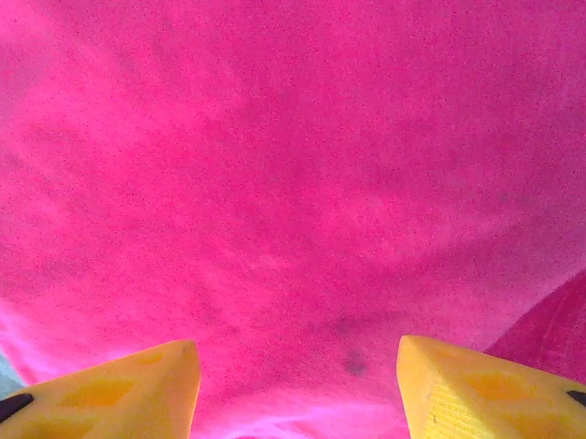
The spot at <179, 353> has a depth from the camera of eight centimetres.
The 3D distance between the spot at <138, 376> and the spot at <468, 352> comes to seven centimetres.
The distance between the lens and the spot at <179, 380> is eight centimetres.
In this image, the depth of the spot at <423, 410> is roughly eight centimetres.
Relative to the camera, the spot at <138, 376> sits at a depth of seven centimetres.
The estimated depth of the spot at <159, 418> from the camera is seven centimetres.
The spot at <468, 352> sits eight centimetres from the camera.
